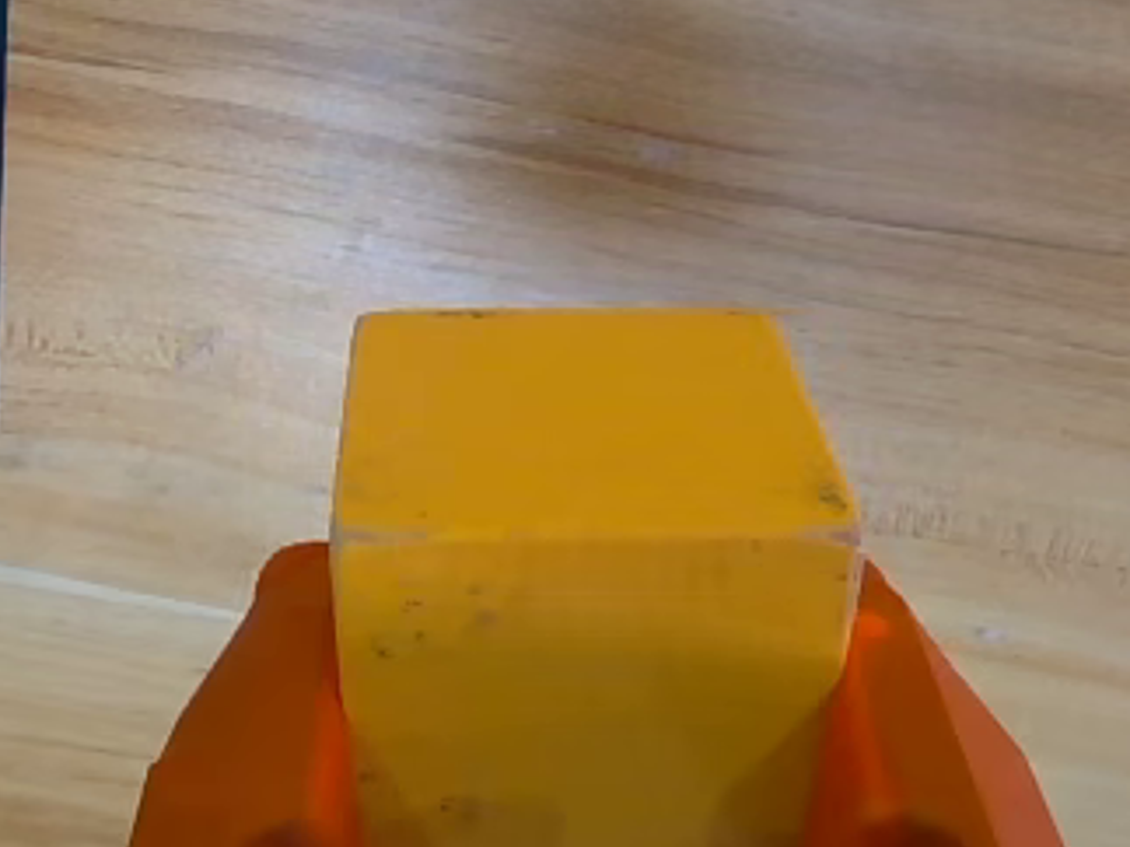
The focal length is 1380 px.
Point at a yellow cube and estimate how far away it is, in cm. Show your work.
Pixel: (592, 509)
Endpoints: (334, 596), (855, 596)
Apparent size = 855 - 334 = 521 px
Actual size ~ 4.4 cm
Distance from the camera = focal length * actual size / apparent size = 1380 * 4.4 / 521 = 11.7 cm
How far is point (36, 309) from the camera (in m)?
0.237
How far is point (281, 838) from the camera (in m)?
0.102
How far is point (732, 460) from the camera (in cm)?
11.9
